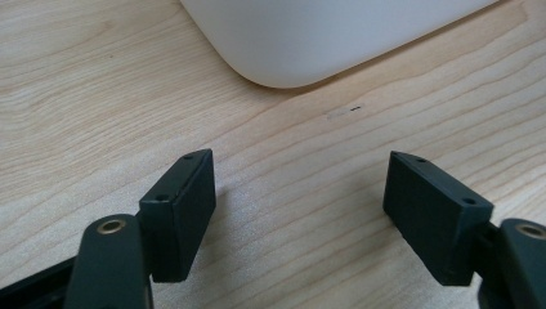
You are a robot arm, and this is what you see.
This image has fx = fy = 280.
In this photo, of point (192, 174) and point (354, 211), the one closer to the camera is point (192, 174).
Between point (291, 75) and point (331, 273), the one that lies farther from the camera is point (291, 75).
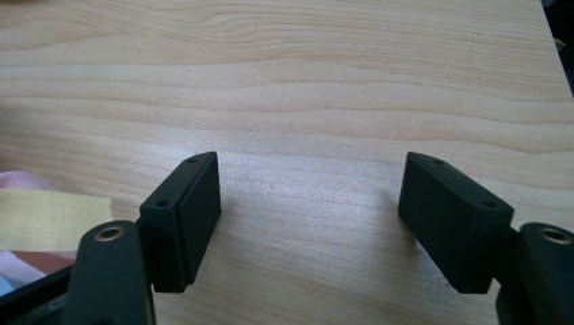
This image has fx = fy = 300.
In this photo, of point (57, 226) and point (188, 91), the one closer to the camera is point (57, 226).
